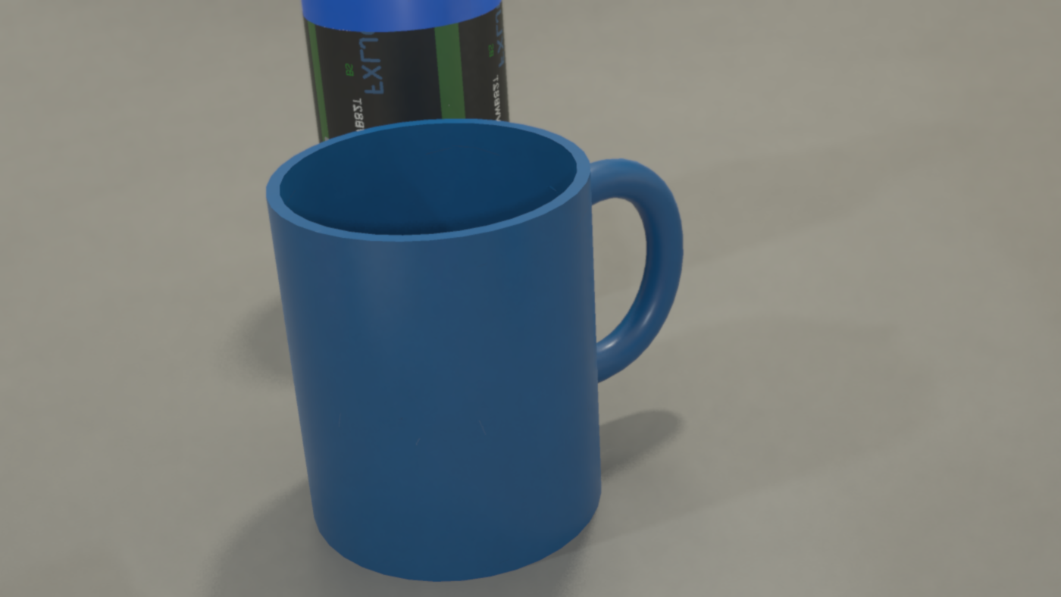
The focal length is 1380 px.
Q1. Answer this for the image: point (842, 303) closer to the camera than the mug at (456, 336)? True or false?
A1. false

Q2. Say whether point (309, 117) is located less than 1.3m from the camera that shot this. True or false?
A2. true

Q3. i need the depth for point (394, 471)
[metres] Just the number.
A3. 0.304

